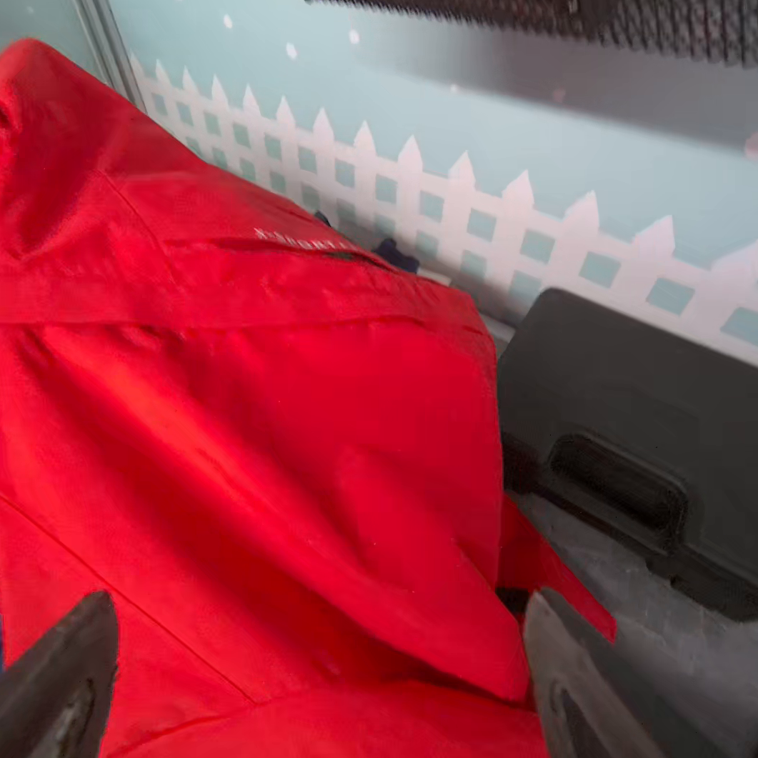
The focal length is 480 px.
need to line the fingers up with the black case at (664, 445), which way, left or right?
Should be right.
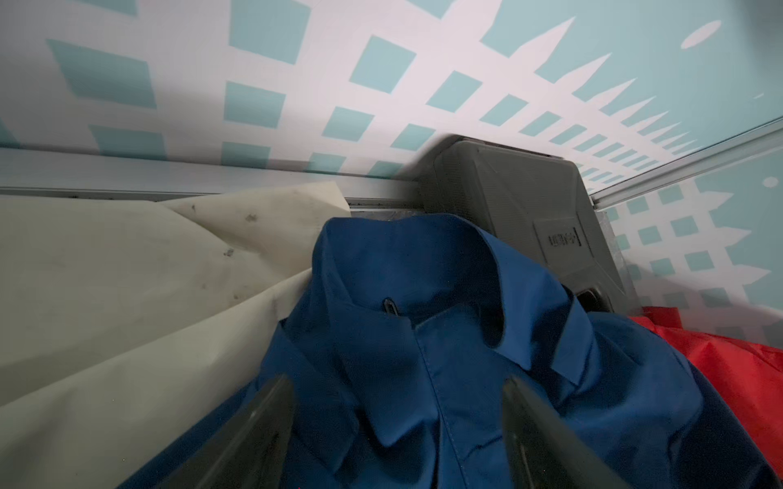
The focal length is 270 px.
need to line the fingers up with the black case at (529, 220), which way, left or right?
Should be right.
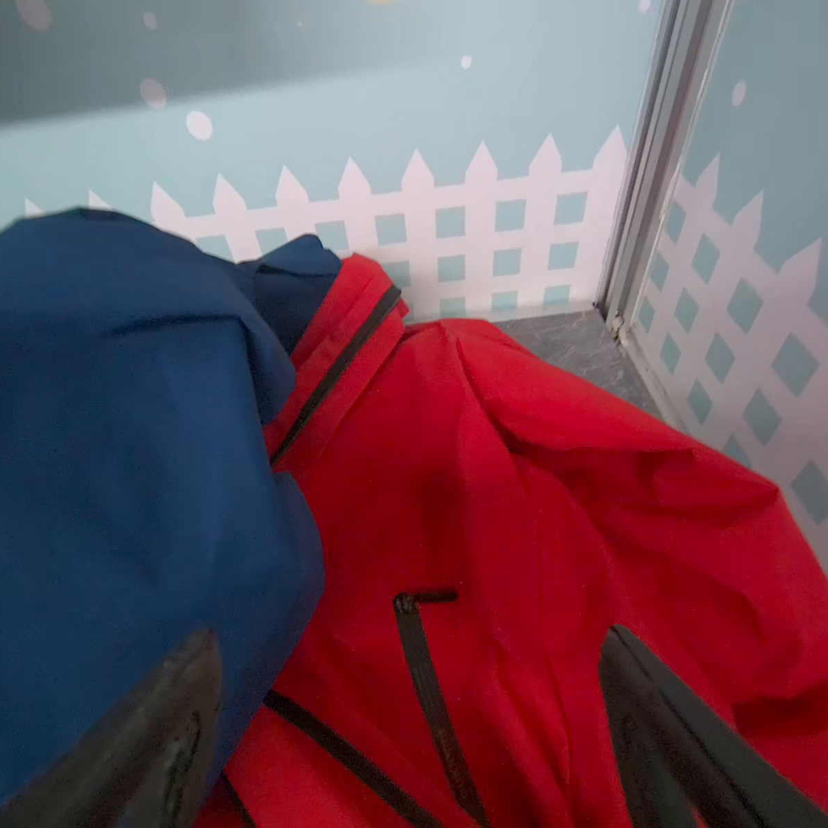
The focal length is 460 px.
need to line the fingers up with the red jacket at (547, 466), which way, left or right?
Should be right.
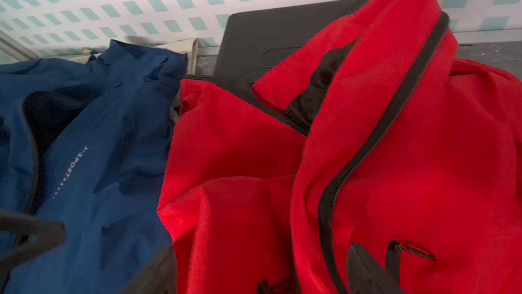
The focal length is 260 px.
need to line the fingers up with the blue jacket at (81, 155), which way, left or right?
Should be left.
